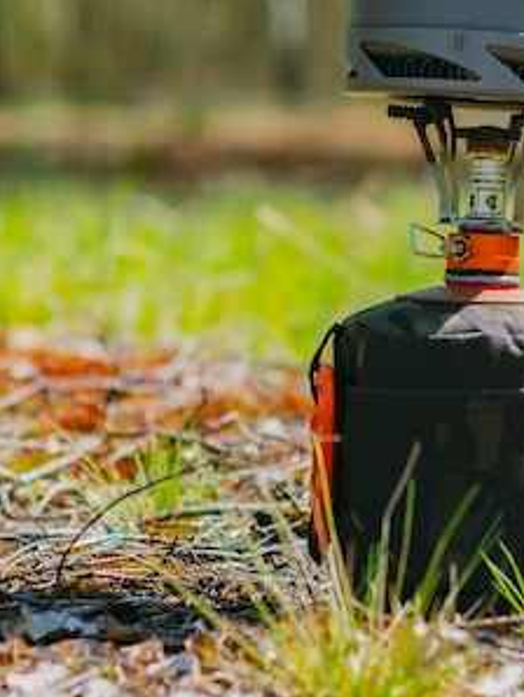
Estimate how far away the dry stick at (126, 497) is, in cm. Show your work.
Opposite edges: (53, 585), (198, 464)
True size ≈ 27.4 cm
Apparent size = √((198 - 53)² + (585 - 464)²) = 189 px
Focal length ≈ 1720 px
Distance from the camera = focal length × true size / apparent size = 1720 × 27.4 / 189 = 249.4 cm
